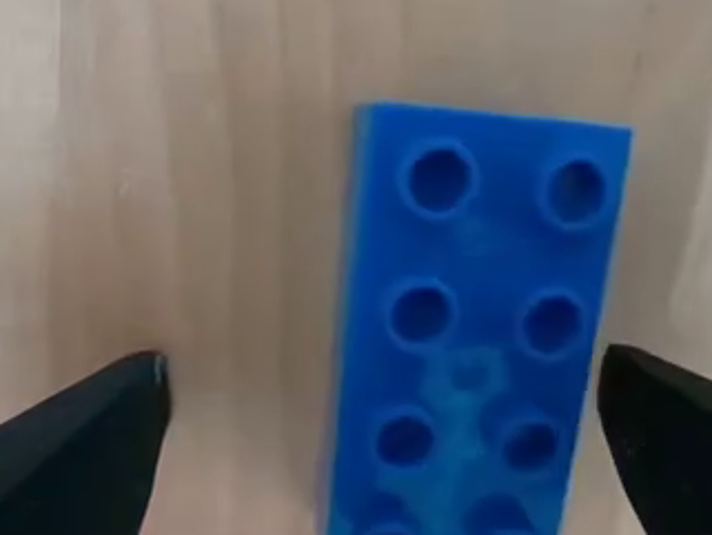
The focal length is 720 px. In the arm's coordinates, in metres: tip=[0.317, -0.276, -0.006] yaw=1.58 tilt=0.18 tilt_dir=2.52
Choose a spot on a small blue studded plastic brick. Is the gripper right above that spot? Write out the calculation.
Small blue studded plastic brick: pixel (489, 189)
Spot straight below the gripper: (380, 390)
Gap right in the picture: about 0.008 m
Gap up in the picture: about 0.032 m
Picture right, in the arm's axes = (cos(yaw), sin(yaw)) = (cos(1.58), sin(1.58)) = (-0.009, 1.000)
Picture up, in the arm's axes = (-sin(yaw), cos(yaw)) = (-1.000, -0.009)
Move = gap right * picture right + gap up * picture up = 0.008 * (-0.009, 1.000) + 0.032 * (-1.000, -0.009) = (-0.032, 0.008) m
Goal = tip + move = (0.317, -0.276) + (-0.032, 0.008) = (0.285, -0.268) m
Length of the move = sqrt((-0.032)^2 + 0.008^2) = 0.033 m
Lined up (within 0.02 m)? 0.033 >= 0.02, so no
